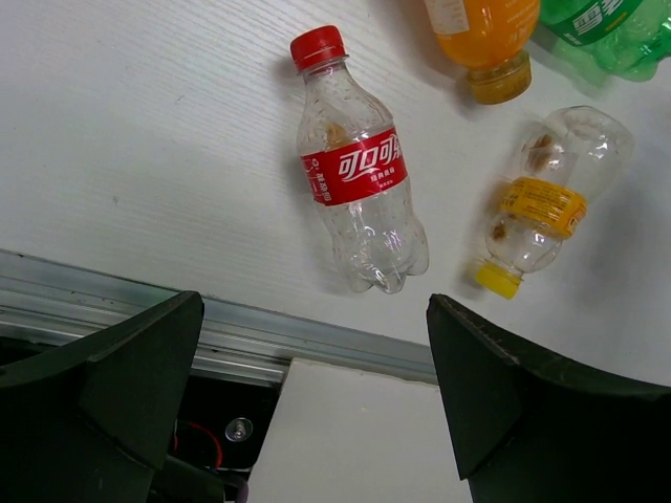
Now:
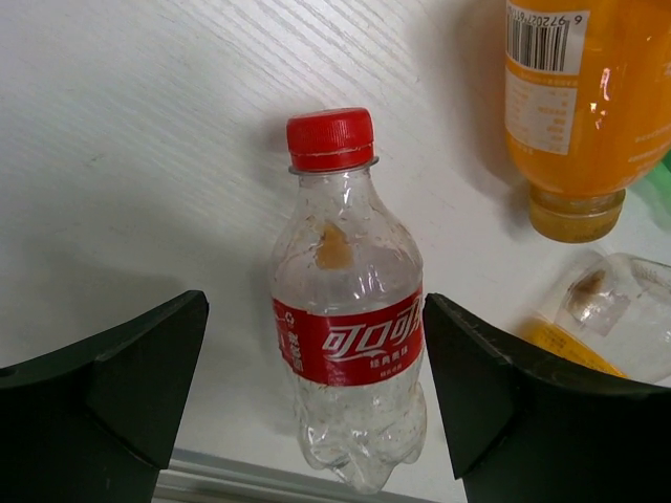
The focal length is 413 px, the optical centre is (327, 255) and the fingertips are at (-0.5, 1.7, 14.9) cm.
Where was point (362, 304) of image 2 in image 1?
[356, 137]
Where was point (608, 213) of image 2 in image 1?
[520, 68]
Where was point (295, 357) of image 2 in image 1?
[324, 192]
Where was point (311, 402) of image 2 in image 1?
[341, 224]
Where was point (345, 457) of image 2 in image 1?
[373, 265]
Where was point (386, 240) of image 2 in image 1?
[363, 99]
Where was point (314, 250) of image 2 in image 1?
[321, 113]
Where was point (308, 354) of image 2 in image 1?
[331, 183]
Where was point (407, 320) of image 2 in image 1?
[388, 148]
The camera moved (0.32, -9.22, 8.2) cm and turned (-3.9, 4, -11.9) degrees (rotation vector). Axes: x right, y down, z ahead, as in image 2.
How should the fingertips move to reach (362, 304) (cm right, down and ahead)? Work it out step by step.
Same point in image 1: (356, 137)
Lens distortion: small
Without the rotation = (356, 137) rotated by (3.9, -4, 11.9) degrees = (355, 112)
Disparity in y = 112 - 304 = -192 px
Pixels from centre = 112 - 255 = -143 px
Depth = (focal length × move down - pixels from centre × move ahead) / disparity = (413 × (-9.22) - (-143) × 8.2) / (-192) = (-3807.86 - (-1172.6)) / (-192) = -2635.26 / (-192) = 13.7 cm
Right of the camera = (x - centre x) × depth / focal length = (362 - 327) × 13.7 / 413 = 1.2 cm
Down from the camera = (y - centre y) × depth / focal length = (304 - 255) × 13.7 / 413 = 1.6 cm
From the fingertips = (right, down, depth) - fingertips = (1.2, 1.6, 13.7) - (-0.5, 1.7, 14.9) = (1.7, -0.1, -1.2) cm
Between the fingers? yes
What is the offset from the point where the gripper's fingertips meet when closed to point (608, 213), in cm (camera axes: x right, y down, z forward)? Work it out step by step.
Same point in image 1: (520, 68)
Lens distortion: small
Without the rotation = (520, 68) rotated by (3.9, -4, 11.9) degrees = (528, 82)
Disparity in y = 82 - 213 = -131 px
Pixels from centre = 82 - 255 = -173 px
Depth = (focal length × move down - pixels from centre × move ahead) / disparity = (413 × (-9.22) - (-173) × 8.2) / (-131) = (-3807.86 - (-1418.6)) / (-131) = -2389.26 / (-131) = 18.2 cm
Right of the camera ≈ 12.6 cm
Down from the camera ≈ -1.9 cm
From the fingertips = (right, down, depth) - fingertips = (12.6, -1.9, 18.2) - (-0.5, 1.7, 14.9) = (13.1, -3.6, 3.3) cm
Between the fingers? no
